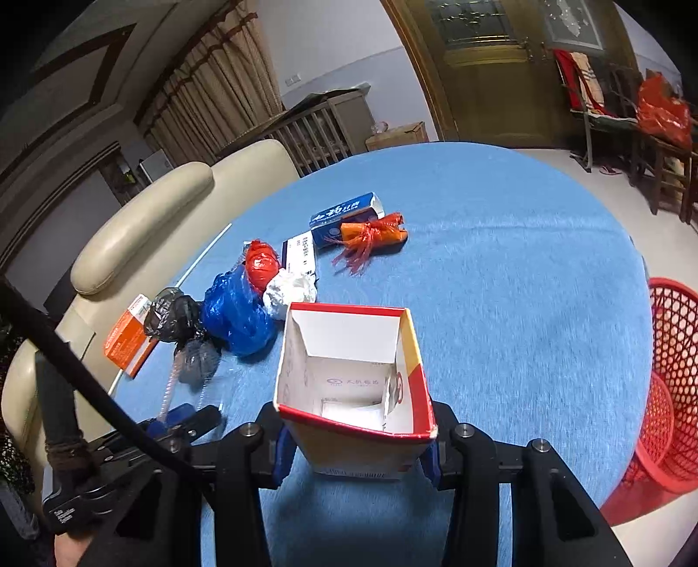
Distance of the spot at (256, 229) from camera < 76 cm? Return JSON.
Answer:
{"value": true}
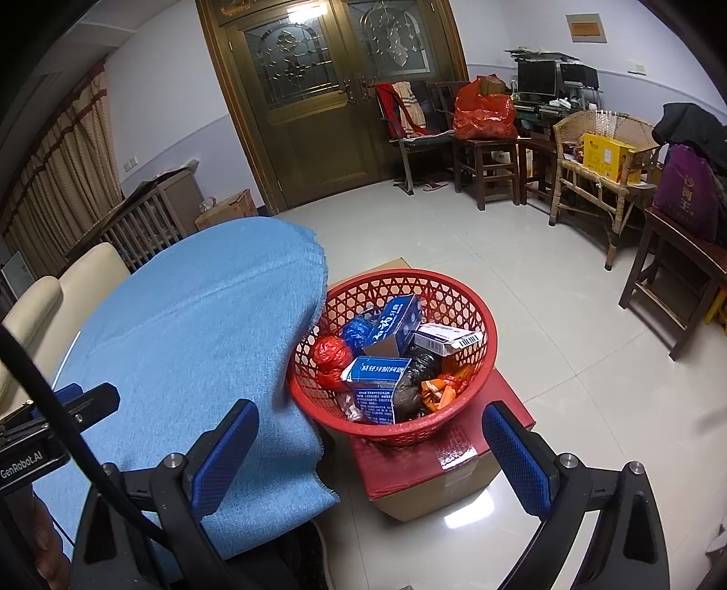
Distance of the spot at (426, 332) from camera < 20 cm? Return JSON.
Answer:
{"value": false}
